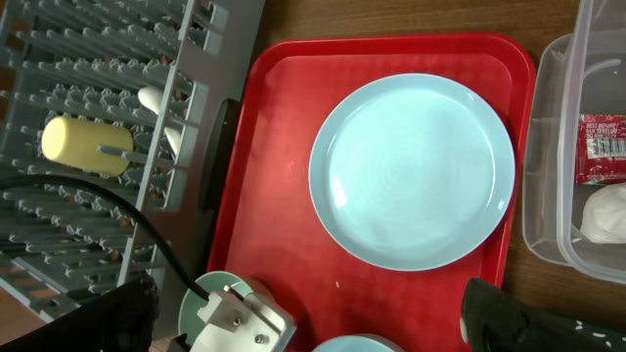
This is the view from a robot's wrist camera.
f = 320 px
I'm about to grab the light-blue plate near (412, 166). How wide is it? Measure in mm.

The true width of the light-blue plate near (412, 166) is 185 mm.

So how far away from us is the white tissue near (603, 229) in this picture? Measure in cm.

Along the camera's viewing axis, the white tissue near (603, 229) is 21.7 cm out.

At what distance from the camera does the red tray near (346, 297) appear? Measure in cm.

The estimated depth of the red tray near (346, 297) from the camera is 31.8 cm.

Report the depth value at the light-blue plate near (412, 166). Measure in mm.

The light-blue plate near (412, 166) appears at a camera distance of 307 mm.

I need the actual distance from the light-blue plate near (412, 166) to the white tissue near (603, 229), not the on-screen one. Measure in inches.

The direct distance between the light-blue plate near (412, 166) and the white tissue near (603, 229) works out to 5.7 in.

